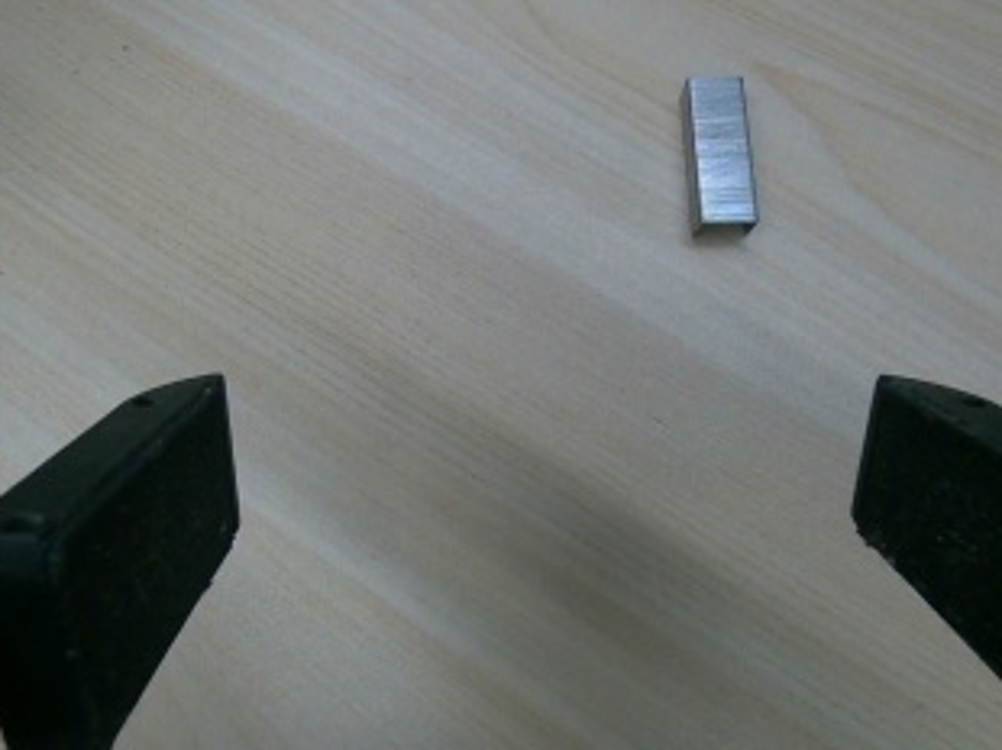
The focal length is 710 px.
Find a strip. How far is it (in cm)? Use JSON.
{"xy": [719, 172], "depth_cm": 15.2}
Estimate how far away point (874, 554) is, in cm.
14.1
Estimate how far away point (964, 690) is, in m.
0.135
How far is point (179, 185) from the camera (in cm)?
16.7
